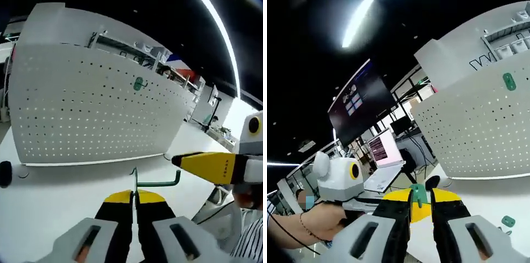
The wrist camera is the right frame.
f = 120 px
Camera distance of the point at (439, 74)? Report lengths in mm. 2454 millimeters
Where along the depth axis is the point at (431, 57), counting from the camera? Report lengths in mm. 2386 millimeters
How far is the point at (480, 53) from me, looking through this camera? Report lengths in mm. 1616 millimeters
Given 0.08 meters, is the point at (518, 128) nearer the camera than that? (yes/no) no
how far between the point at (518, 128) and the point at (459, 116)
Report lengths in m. 0.188 meters
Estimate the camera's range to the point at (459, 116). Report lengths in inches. 12.5 inches
